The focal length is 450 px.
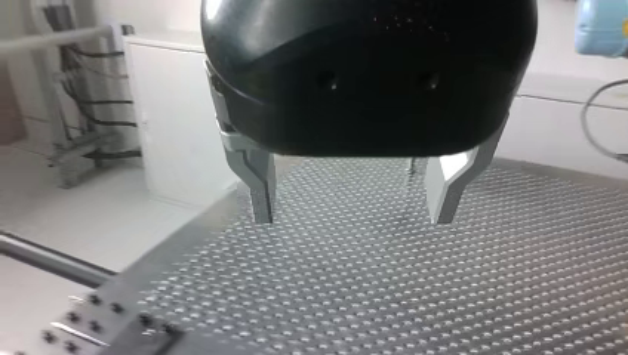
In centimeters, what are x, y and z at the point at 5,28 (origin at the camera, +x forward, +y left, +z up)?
(189.3, 132.7, 68.9)

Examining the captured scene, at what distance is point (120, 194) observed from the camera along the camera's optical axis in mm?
2099

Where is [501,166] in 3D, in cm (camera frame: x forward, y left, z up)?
(88.5, -35.7, 4.9)

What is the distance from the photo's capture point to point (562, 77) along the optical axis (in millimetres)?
1365

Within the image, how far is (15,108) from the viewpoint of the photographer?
2.492 metres

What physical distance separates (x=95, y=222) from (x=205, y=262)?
1537 mm

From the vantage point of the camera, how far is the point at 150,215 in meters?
1.951

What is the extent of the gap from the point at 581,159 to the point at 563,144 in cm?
6.6

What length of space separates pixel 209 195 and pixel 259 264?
1418mm

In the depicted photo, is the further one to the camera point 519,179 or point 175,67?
point 175,67

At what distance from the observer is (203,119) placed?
69.67 inches

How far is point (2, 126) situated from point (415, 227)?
264.3 cm

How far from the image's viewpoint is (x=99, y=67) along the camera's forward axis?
81.99 inches

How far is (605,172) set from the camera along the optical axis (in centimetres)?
127.3

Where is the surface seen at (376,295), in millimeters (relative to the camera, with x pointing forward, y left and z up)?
(526, -68, -121)

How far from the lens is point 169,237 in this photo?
61.1 centimetres

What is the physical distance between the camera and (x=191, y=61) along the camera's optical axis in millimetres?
1676

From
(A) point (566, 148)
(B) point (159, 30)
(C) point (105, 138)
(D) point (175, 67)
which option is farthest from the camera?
(C) point (105, 138)

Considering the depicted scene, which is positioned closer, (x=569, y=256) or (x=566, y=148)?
(x=569, y=256)

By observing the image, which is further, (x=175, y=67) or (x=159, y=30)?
(x=159, y=30)

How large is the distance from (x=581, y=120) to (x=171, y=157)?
1.511 m

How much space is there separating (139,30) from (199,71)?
1.765 ft

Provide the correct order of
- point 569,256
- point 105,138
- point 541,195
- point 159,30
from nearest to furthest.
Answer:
point 569,256
point 541,195
point 159,30
point 105,138
